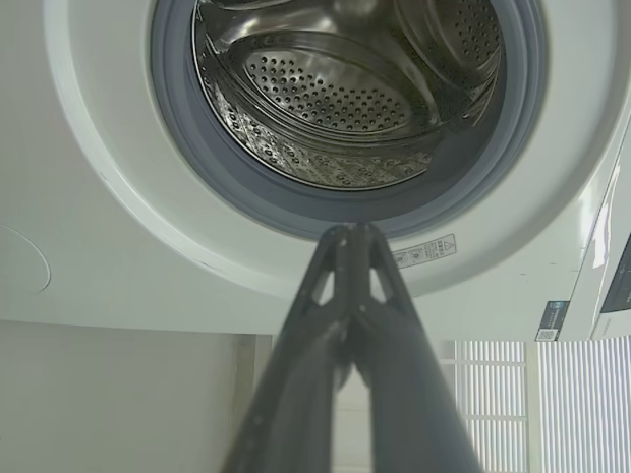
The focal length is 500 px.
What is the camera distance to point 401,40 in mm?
755

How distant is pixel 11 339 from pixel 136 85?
1.598 ft

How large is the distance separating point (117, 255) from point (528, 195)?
1.442 feet

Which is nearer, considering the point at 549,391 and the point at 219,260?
the point at 219,260

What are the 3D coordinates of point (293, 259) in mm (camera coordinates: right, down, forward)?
(-23, 25, 562)

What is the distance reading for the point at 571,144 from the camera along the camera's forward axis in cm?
43.6

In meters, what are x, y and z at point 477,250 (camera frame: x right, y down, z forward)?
(0.172, 0.015, 0.521)

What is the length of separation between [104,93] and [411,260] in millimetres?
344

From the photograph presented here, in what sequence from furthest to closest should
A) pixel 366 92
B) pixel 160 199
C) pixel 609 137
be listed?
pixel 366 92 → pixel 160 199 → pixel 609 137

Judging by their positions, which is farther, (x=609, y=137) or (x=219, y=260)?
(x=219, y=260)

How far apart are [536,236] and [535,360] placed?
204.7 cm

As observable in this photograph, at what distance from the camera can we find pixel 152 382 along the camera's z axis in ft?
3.84

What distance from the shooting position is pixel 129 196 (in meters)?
0.53

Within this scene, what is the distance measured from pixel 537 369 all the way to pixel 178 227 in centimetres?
224.2

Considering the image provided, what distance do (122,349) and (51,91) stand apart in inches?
27.70

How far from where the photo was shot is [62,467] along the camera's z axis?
0.88m

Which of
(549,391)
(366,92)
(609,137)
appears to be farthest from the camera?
(549,391)

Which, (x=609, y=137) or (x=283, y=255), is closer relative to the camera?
(x=609, y=137)

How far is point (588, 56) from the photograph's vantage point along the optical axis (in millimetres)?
388

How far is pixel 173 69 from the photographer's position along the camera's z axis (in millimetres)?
449

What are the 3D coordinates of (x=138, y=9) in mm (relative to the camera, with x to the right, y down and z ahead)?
(-147, -190, 421)

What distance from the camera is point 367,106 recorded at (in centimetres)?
80.2

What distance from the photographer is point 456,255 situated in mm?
530
